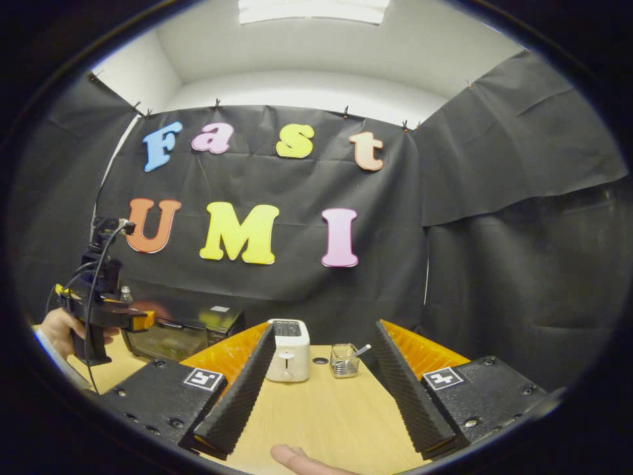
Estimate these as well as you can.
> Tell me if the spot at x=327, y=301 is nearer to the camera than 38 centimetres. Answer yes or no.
no
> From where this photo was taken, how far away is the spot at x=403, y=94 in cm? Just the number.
122.0
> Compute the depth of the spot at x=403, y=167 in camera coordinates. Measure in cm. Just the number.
105.4
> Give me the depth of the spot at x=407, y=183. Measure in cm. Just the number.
104.1
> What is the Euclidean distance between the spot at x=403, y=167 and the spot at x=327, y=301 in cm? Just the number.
90.2
